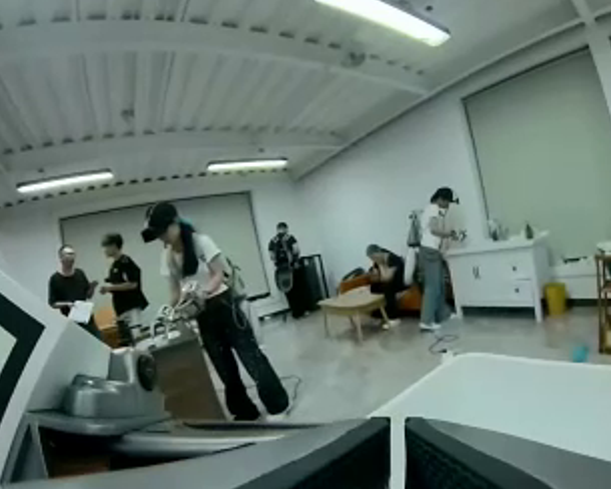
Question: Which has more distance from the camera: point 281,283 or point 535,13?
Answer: Point 281,283

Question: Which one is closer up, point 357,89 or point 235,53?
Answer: Point 235,53

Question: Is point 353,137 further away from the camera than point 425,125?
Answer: Yes

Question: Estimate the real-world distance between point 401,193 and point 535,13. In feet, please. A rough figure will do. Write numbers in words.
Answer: Eight feet

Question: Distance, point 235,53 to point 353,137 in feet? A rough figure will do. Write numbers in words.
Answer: Eight feet

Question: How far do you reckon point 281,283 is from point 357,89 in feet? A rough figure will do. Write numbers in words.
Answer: Nine feet

